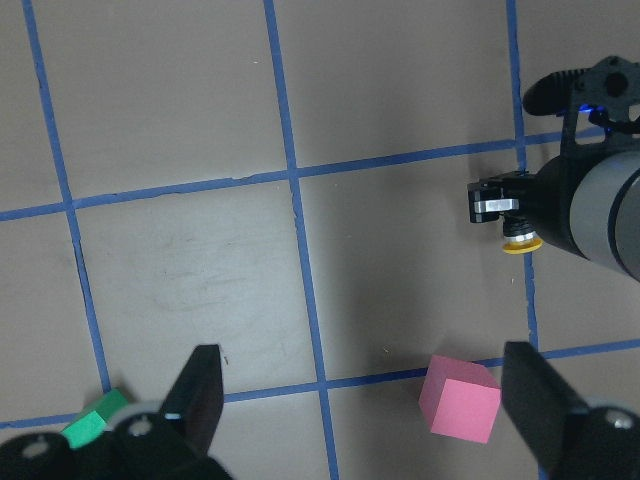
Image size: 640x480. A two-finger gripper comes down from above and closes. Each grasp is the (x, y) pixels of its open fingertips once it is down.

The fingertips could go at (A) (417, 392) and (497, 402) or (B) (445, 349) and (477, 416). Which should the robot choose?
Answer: A

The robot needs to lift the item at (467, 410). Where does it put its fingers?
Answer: [[422, 420], [492, 370]]

